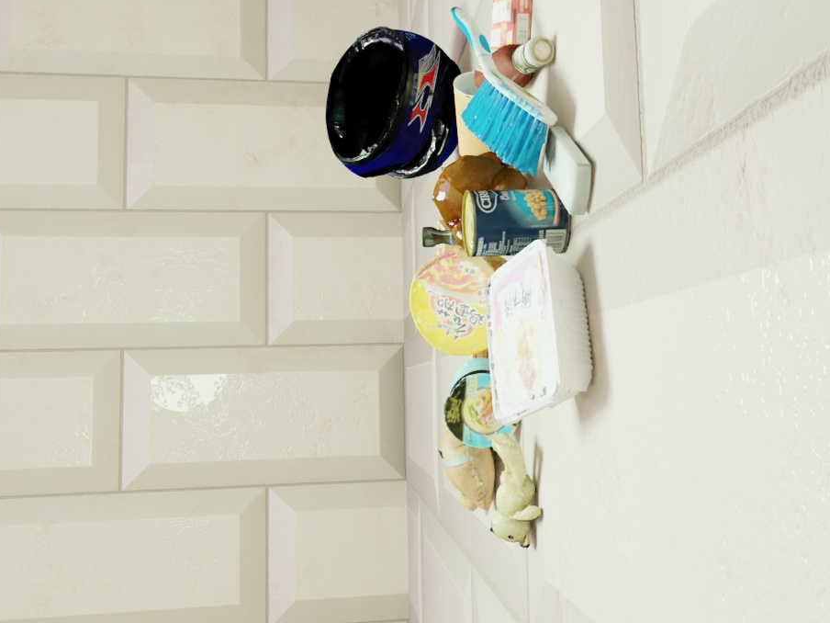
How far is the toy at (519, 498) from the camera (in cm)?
109.5
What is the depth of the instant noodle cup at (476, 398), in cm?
122.9
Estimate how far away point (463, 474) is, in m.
1.338
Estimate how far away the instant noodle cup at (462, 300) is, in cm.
112.5
